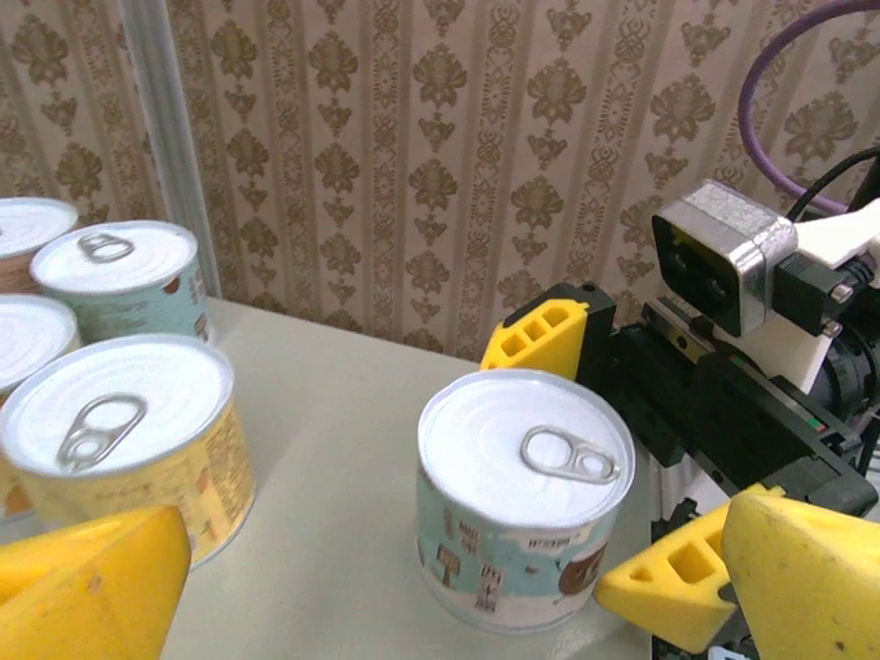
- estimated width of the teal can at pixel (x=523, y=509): 2.6 inches
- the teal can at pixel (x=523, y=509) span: 3.7 inches
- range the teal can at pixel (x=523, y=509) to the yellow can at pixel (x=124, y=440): 5.2 inches
